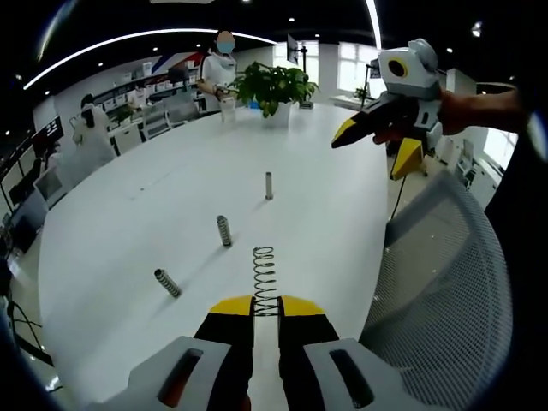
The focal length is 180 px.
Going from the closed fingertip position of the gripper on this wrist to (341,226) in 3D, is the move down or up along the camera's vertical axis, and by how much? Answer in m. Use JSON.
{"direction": "up", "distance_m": 0.035}

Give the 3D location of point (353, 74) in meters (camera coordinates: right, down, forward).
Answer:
(2.333, -3.898, 3.550)

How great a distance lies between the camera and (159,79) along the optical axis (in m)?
3.543

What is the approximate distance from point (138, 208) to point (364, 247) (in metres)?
0.494

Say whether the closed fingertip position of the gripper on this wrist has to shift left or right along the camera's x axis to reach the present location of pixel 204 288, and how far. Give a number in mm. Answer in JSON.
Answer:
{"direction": "left", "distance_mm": 95}

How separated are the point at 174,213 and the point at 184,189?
89 millimetres

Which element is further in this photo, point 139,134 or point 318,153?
point 139,134

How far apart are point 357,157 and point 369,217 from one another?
1.025 feet

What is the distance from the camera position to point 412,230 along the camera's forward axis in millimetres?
256

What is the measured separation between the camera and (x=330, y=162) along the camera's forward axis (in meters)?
0.504

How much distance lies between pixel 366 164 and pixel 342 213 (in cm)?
28.6

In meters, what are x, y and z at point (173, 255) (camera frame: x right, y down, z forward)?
(-0.160, 0.070, 0.265)

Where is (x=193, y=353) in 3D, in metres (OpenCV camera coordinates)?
(-0.028, 0.052, 0.048)

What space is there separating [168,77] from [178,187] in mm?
5926

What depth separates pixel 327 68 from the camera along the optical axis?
12.613 feet

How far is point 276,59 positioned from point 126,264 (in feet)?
21.453

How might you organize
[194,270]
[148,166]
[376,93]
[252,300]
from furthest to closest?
[376,93] > [148,166] > [194,270] > [252,300]

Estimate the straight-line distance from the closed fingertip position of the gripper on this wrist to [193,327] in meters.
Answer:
0.147

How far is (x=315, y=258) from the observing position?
0.263 meters

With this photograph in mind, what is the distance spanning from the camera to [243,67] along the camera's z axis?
4821 millimetres

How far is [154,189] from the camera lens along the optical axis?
1.379 ft

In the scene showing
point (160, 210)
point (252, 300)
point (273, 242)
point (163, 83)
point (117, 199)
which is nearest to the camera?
point (252, 300)

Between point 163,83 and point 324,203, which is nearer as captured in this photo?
point 324,203

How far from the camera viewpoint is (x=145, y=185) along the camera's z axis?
442 mm

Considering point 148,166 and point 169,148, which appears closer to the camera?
point 148,166

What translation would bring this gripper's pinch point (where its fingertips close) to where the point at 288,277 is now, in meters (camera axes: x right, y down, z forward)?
(0.022, 0.031, 0.124)

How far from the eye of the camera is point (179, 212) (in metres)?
0.345
